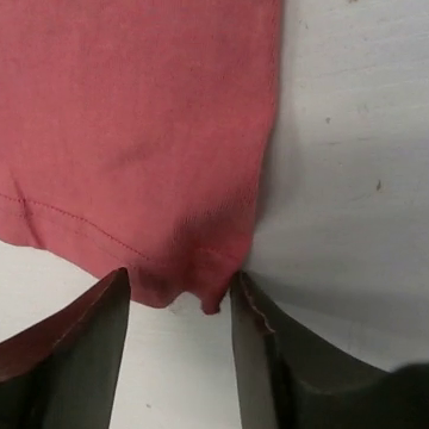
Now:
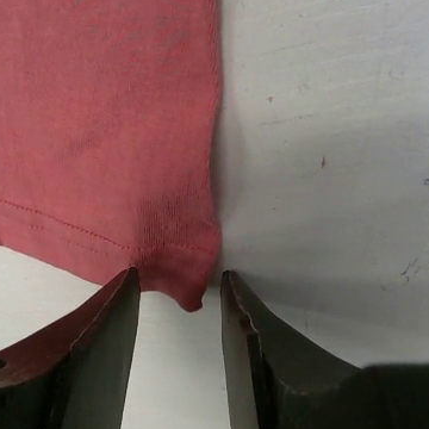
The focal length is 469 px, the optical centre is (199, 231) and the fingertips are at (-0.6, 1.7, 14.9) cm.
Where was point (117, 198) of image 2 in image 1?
[161, 210]
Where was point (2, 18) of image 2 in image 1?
[62, 30]
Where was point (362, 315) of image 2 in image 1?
[408, 339]
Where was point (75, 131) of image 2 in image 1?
[126, 143]
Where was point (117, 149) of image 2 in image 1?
[166, 162]
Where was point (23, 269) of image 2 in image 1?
[63, 274]
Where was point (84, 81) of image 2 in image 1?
[138, 95]
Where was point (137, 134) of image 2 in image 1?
[187, 148]
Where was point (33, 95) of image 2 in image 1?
[87, 106]
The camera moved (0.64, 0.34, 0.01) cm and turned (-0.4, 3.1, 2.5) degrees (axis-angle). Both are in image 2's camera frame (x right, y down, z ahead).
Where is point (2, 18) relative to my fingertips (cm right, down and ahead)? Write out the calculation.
Match in image 1: (62, 30)
Lens distortion: small
Without the rotation = (62, 30) rotated by (0.4, -3.1, -2.5) degrees = (25, 29)
Shift in x = 25 - 2 = 23 px
Pixels from centre = 25 - 199 = -174 px
Depth = (focal length * move right - pixels from centre * move ahead) / shift = (469 * 0.64 - (-174) * 0.01) / 23 = (300.16 - (-1.74)) / 23 = 301.9 / 23 = 13.1 cm
Right of the camera = (x - centre x) * depth / focal length = (2 - 199) * 13.1 / 469 = -5.5 cm
Down from the camera = (y - centre y) * depth / focal length = (18 - 231) * 13.1 / 469 = -5.9 cm
Offset = (right, down, depth) - fingertips = (-5.5, -5.9, 13.1) - (-0.6, 1.7, 14.9) = (-4.9, -7.6, -1.8) cm
Between the fingers? no
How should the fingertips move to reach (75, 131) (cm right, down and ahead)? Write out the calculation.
Match in image 1: (126, 143)
Lens distortion: small
Without the rotation = (126, 143) rotated by (0.4, -3.1, -2.5) degrees = (96, 143)
Shift in x = 96 - 75 = 21 px
Pixels from centre = 96 - 199 = -103 px
Depth = (focal length * move right - pixels from centre * move ahead) / shift = (469 * 0.64 - (-103) * 0.01) / 21 = (300.16 - (-1.03)) / 21 = 301.19 / 21 = 14.3 cm
Right of the camera = (x - centre x) * depth / focal length = (75 - 199) * 14.3 / 469 = -3.8 cm
Down from the camera = (y - centre y) * depth / focal length = (131 - 231) * 14.3 / 469 = -3.0 cm
Offset = (right, down, depth) - fingertips = (-3.8, -3.0, 14.3) - (-0.6, 1.7, 14.9) = (-3.2, -4.7, -0.6) cm
Between the fingers? no
